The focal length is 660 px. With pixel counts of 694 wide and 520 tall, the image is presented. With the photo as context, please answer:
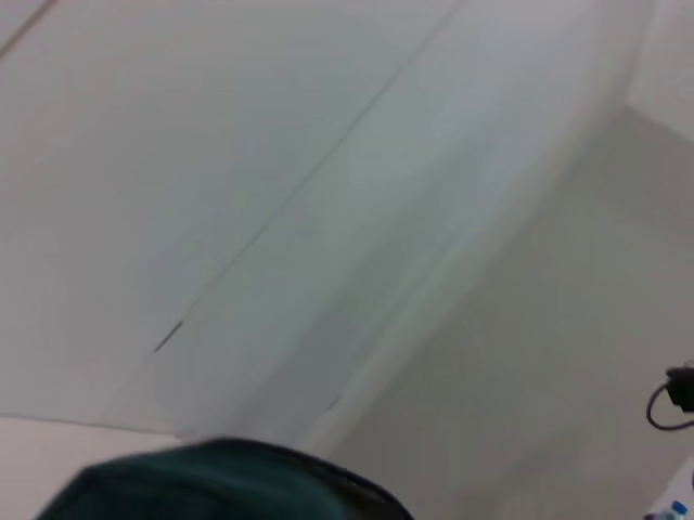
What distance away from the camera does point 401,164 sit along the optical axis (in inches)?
34.98

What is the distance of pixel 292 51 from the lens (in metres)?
0.56

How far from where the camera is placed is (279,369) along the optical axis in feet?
3.37

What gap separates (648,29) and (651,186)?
44.1cm

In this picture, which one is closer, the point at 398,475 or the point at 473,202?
the point at 473,202

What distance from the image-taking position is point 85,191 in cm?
49.1

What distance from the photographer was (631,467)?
157.1cm

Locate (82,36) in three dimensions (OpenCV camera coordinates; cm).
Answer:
(-15.6, -13.8, 40.5)

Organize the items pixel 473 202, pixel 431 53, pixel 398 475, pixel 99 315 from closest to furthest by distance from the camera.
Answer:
1. pixel 99 315
2. pixel 431 53
3. pixel 473 202
4. pixel 398 475

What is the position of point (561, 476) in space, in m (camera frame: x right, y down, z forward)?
(0.519, 0.502, 1.567)

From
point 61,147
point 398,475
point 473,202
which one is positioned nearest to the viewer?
point 61,147

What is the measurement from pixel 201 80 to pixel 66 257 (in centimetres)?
17.4

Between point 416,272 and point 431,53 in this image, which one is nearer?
point 431,53

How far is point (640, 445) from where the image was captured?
1579mm

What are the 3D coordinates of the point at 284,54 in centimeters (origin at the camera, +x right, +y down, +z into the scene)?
(-4.7, -17.6, 55.8)

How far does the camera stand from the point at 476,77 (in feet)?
2.93

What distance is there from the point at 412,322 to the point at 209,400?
0.64 meters

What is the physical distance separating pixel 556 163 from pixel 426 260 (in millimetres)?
502

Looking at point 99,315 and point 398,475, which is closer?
point 99,315

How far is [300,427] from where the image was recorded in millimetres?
1297

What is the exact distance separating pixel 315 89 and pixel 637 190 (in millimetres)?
1335

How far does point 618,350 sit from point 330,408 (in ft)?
2.43

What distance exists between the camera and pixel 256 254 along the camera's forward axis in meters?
0.75
